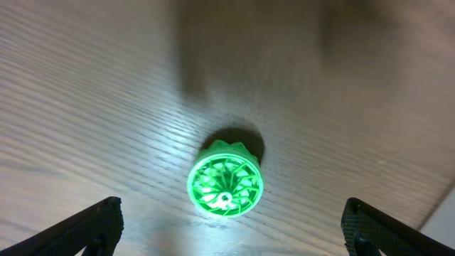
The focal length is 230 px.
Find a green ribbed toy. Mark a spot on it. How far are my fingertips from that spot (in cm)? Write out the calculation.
Where the fingertips would meet: at (226, 210), depth ≈ 9.5 cm
Green ribbed toy: at (225, 183), depth ≈ 14.9 cm
Ahead = object depth - fingertip depth = 14.9 - 9.5 = 5.4 cm
Right of the fingertips ≈ -0.1 cm
Down from the fingertips ≈ 0.1 cm
Straight-line distance = √(ahead² + right² + down²) = √(5.4² + (-0.1)² + 0.1²) = 5.4 cm
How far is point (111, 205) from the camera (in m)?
0.089
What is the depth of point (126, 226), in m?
0.196
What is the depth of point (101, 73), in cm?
15.2
